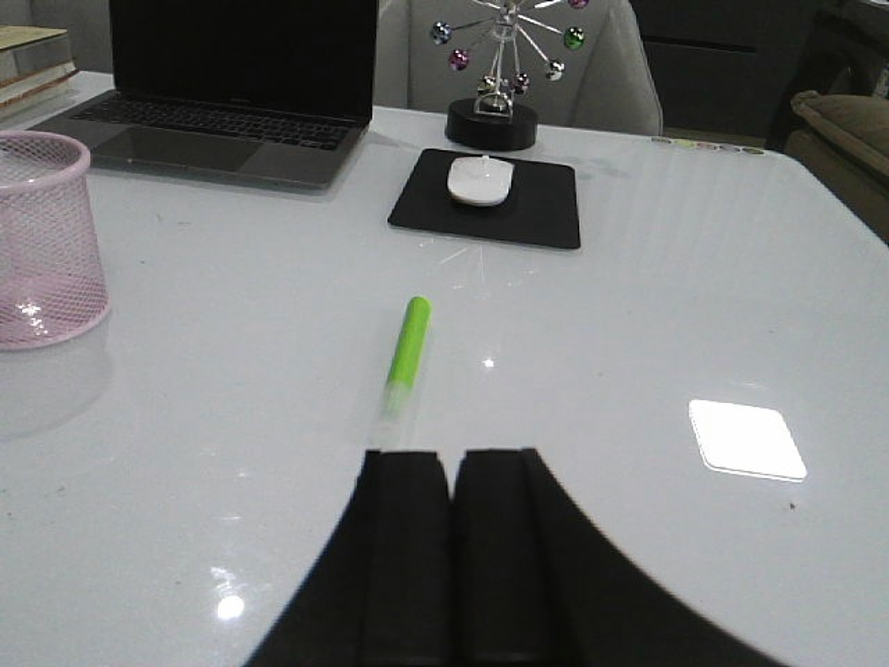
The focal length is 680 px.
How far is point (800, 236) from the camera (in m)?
0.630
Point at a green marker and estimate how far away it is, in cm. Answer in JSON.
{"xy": [409, 350], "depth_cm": 40.0}
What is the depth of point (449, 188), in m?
0.611
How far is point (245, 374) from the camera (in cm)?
39.0
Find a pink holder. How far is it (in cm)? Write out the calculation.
Pixel: (53, 298)
Endpoints: (54, 135), (54, 342)
Span in the image = 342 − 135 = 207 px
True span ≈ 12.3 cm
Depth = focal length × true span ÷ span in the image = 680 × 12.3 ÷ 207 = 40.4 cm
